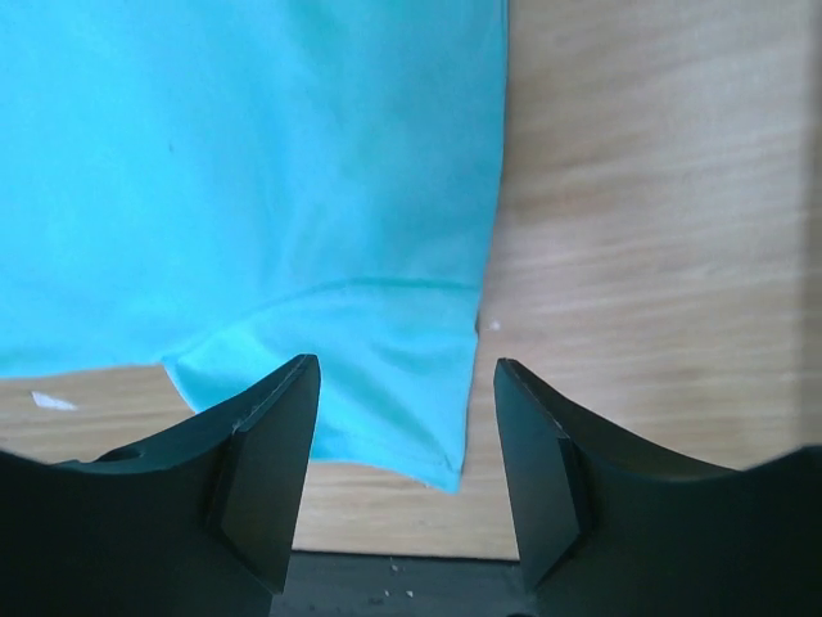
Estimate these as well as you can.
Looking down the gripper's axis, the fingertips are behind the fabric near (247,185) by 9.3 cm.
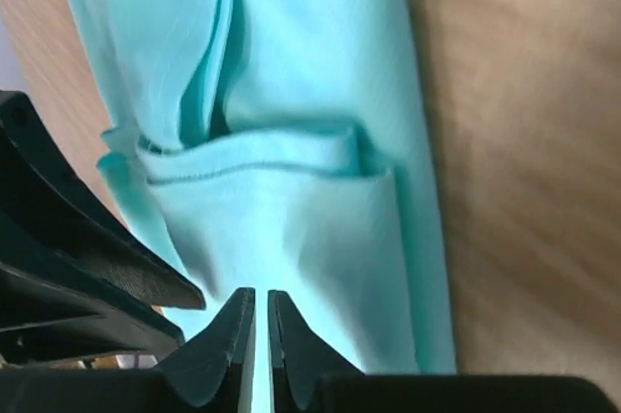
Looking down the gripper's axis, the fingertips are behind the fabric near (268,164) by 3.3 cm.
